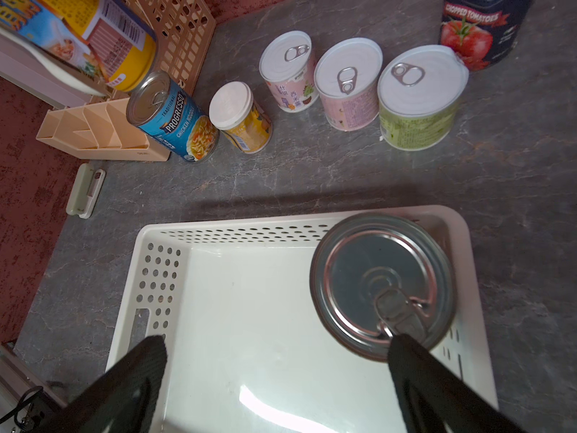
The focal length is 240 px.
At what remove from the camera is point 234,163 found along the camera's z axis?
0.383 metres

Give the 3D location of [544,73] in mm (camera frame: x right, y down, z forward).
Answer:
(259, -135, 261)

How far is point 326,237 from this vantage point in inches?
7.11

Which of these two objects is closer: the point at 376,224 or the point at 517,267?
the point at 376,224

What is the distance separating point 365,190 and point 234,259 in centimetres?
18.9

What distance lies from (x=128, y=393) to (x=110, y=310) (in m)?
0.422

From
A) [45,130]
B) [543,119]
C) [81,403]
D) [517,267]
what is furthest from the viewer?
[45,130]

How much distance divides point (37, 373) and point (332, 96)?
25.99 inches

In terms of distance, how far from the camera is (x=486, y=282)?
0.231m

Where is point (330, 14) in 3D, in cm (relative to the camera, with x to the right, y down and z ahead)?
(6.8, -30.7, 39.6)

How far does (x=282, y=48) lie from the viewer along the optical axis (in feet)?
1.074

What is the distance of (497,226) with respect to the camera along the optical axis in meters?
0.240

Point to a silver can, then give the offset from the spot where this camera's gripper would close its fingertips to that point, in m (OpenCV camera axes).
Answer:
(380, 276), offset (0.065, -0.013, 0.067)

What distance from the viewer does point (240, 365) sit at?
0.289 metres

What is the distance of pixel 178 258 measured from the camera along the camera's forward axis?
0.342m

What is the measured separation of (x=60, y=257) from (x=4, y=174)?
0.200m

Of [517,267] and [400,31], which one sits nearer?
[517,267]

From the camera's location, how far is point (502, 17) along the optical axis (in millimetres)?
233
